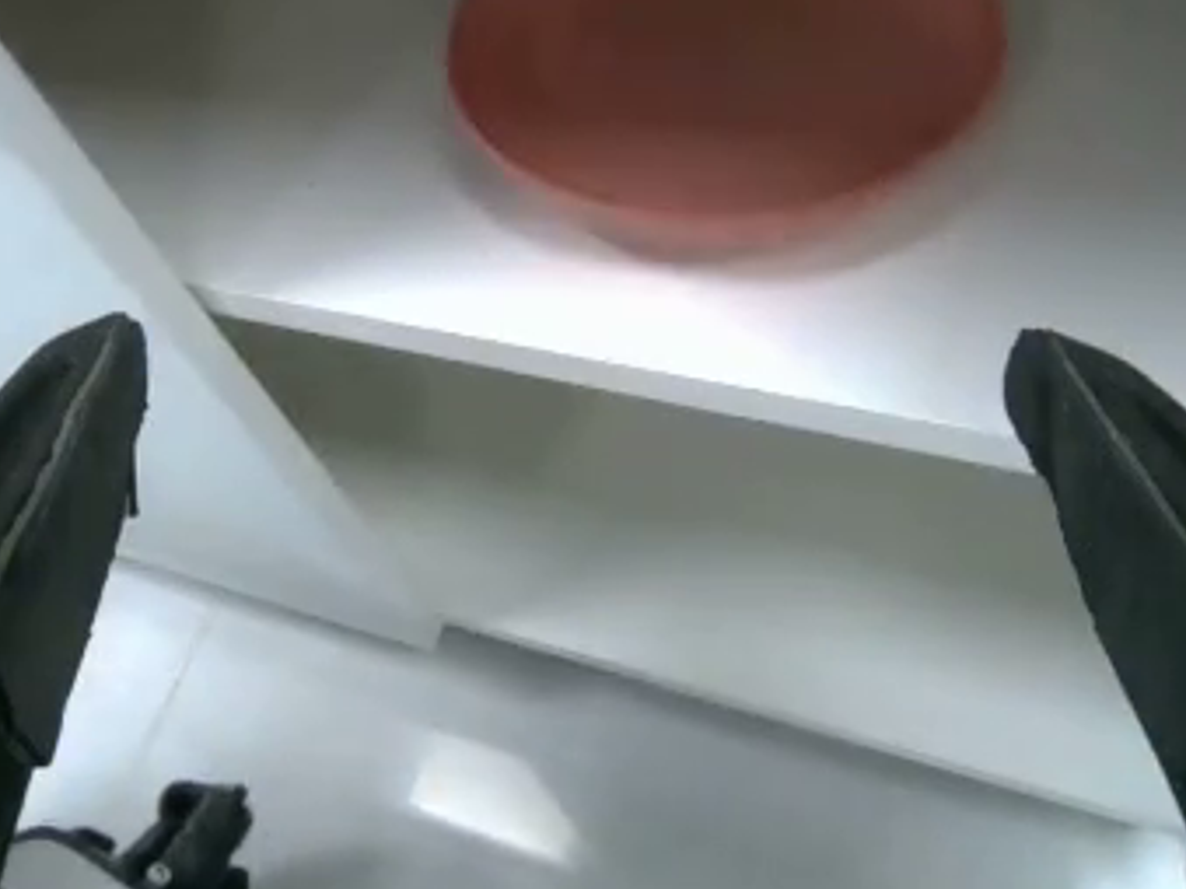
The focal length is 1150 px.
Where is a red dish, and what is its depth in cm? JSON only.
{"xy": [725, 40], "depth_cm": 38.5}
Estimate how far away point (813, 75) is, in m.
0.372
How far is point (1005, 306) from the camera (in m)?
0.326
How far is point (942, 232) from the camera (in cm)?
34.5
